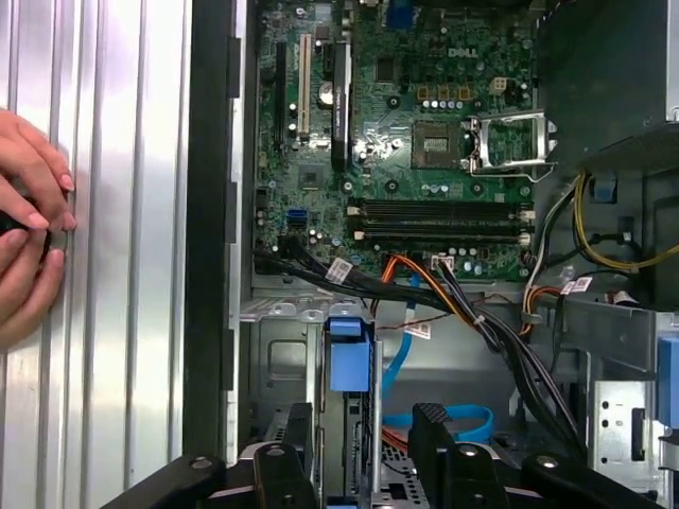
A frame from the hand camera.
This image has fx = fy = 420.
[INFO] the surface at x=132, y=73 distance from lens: 38.9 centimetres
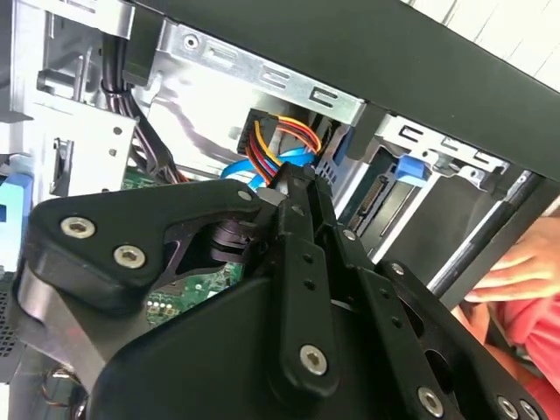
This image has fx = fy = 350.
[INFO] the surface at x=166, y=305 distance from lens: 40.4 centimetres
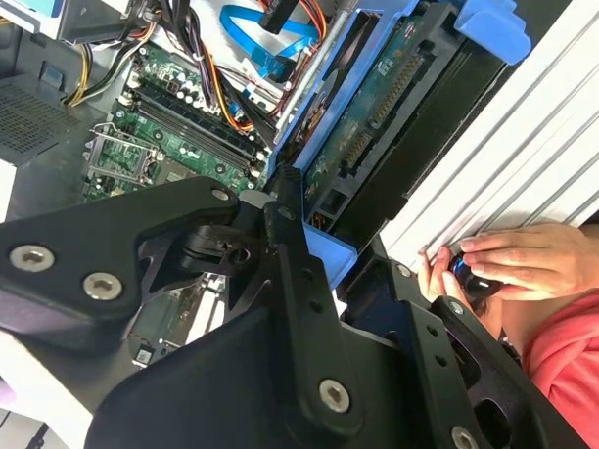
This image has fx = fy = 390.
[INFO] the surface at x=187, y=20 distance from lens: 30.4 centimetres
